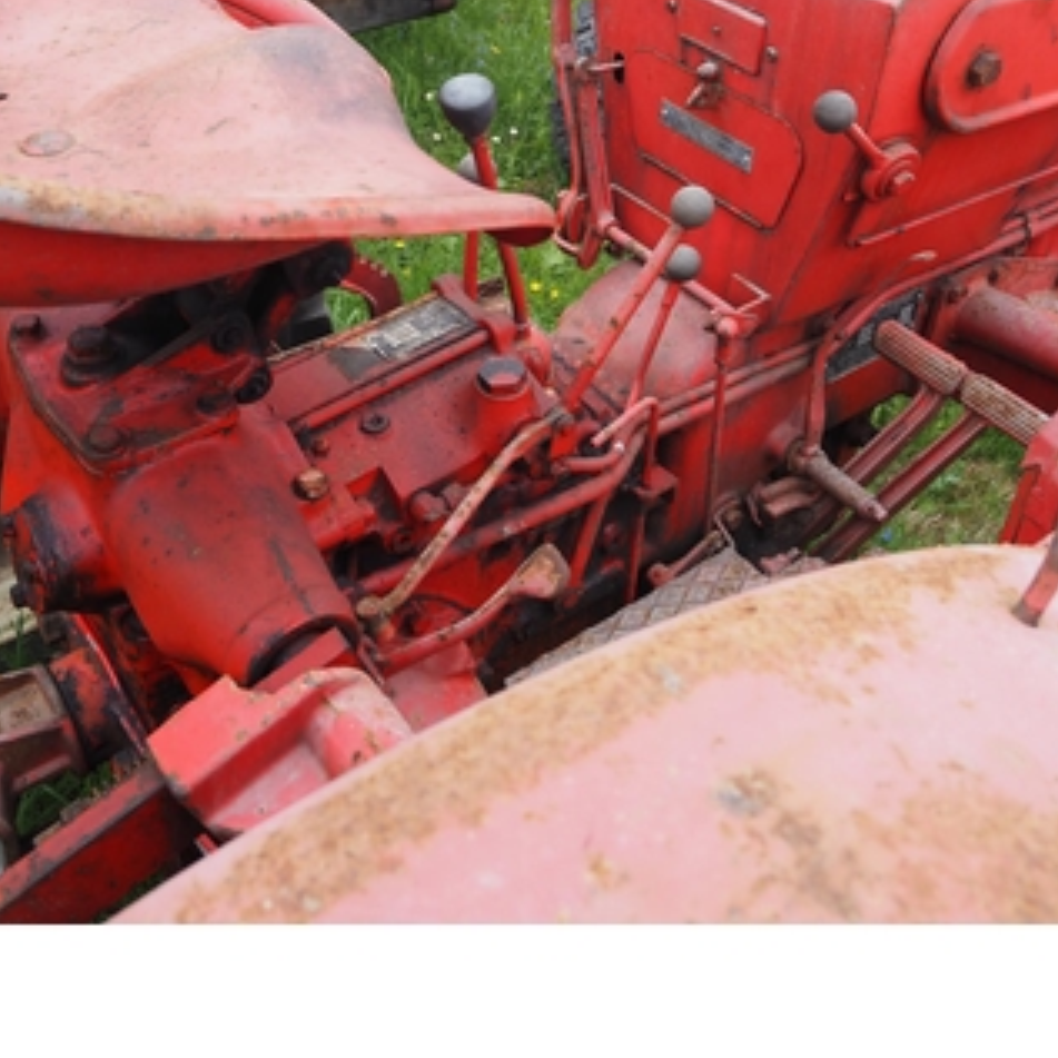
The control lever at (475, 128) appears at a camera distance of 147.6 cm.
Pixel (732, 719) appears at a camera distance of 112.2 cm.
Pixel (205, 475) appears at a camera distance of 150.2 cm.
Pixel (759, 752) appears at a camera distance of 111.0 cm.
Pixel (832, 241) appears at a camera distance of 181.9 cm.
